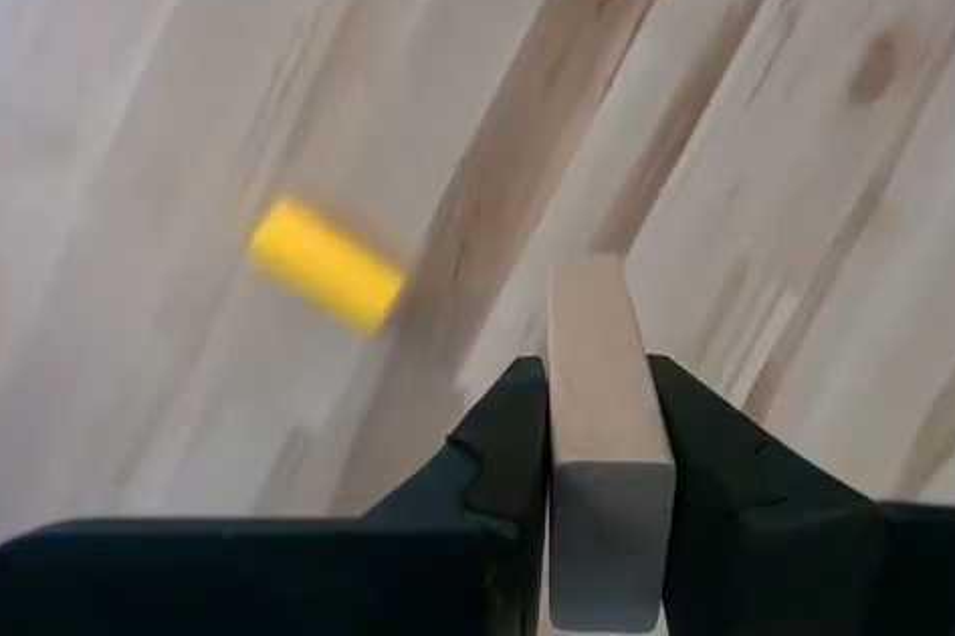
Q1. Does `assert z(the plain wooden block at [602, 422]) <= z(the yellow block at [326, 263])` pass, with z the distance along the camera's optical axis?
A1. yes

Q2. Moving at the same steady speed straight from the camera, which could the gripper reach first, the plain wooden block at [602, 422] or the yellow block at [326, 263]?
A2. the plain wooden block

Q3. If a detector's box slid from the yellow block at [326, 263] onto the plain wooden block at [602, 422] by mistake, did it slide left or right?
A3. right

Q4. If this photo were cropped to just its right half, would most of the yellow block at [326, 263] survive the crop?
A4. no

